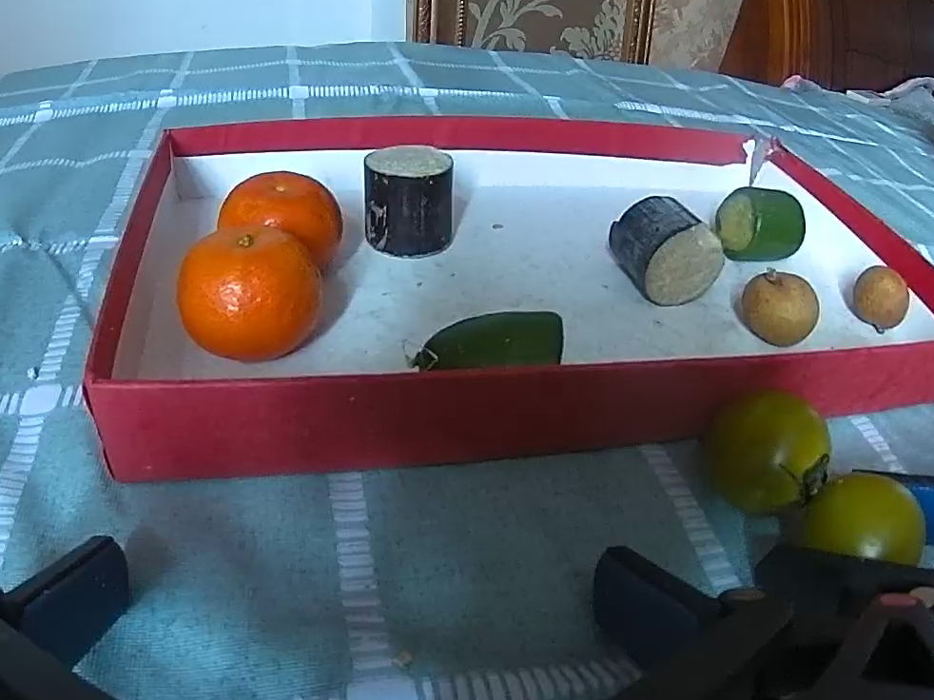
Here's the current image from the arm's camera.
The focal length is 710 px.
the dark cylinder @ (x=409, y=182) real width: 3.2 centimetres.
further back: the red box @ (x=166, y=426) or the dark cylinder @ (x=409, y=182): The dark cylinder.
